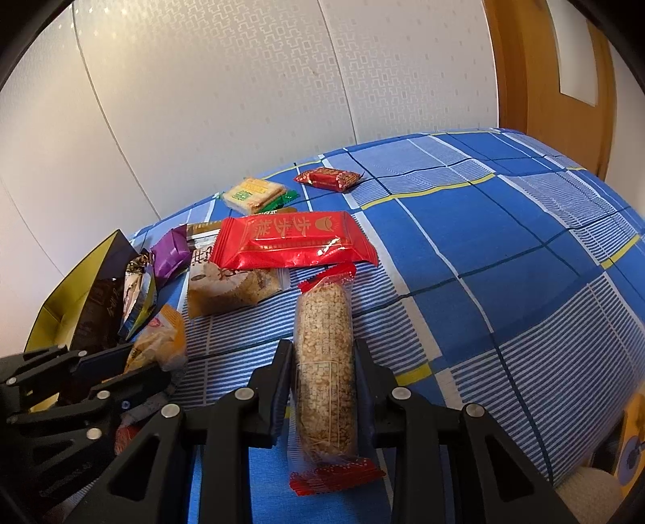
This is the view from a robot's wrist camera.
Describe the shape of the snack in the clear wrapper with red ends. It is a long bar with rounded ends.
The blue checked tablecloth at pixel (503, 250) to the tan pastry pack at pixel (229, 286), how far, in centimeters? ~20.0 cm.
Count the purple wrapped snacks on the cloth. one
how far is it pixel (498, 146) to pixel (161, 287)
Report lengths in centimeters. ~47.8 cm.
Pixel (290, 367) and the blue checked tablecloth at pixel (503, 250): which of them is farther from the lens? The blue checked tablecloth at pixel (503, 250).
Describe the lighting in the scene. bright and fairly even
